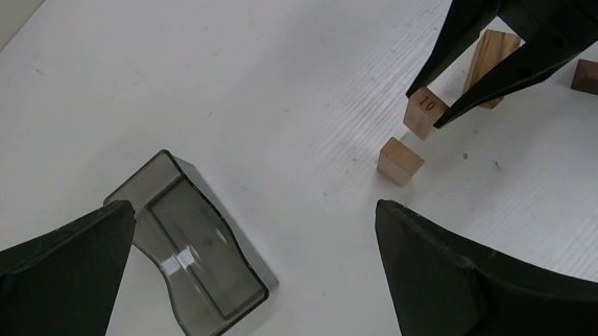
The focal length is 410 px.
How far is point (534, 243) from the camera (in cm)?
34.6
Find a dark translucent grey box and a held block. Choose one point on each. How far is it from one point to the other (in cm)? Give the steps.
Dark translucent grey box: at (190, 248), depth ≈ 41.5 cm
Held block: at (427, 103), depth ≈ 28.3 cm
Difference in the image plane ≈ 22.8 cm
Depth difference = 41.5 - 28.3 = 13.2 cm
Distance = sqrt(difference in the image plane^2 + depth difference^2) = sqrt(22.8^2 + 13.2^2) = 26.3 cm
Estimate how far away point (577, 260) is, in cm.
33.7
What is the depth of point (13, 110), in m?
0.490
